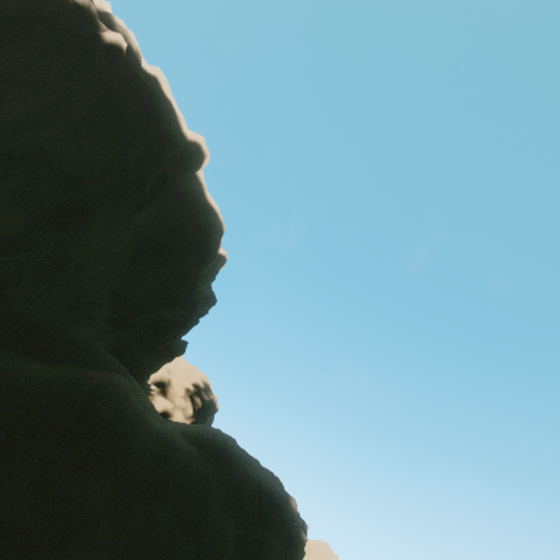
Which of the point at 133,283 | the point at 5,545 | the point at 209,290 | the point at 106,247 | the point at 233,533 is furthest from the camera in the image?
the point at 209,290

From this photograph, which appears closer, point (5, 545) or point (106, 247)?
point (5, 545)

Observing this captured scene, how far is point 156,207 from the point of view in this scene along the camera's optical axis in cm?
3572

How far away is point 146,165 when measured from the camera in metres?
31.7

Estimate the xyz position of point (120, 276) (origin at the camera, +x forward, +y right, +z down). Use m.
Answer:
(33.52, -11.83, -0.16)

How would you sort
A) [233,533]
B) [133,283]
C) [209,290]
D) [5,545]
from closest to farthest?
[5,545], [233,533], [133,283], [209,290]

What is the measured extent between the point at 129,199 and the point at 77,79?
7536 millimetres

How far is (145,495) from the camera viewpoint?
22.6 meters

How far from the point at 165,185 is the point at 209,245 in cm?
723

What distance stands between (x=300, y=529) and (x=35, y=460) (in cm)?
1651

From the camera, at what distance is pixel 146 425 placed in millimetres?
25944

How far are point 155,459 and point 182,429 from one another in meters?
8.18

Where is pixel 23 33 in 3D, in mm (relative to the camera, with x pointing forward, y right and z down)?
(22884, -12517, -11858)

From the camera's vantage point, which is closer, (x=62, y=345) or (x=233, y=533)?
(x=233, y=533)

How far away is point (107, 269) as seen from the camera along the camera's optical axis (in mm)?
32108

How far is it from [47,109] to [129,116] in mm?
5172

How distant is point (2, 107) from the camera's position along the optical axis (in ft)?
78.8

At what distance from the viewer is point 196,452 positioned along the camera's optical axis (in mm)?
27891

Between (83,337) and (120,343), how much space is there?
5.71 metres

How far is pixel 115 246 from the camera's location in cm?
3165

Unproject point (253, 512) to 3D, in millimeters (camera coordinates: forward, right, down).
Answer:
(25971, -1624, 13762)

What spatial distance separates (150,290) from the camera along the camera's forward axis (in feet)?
117
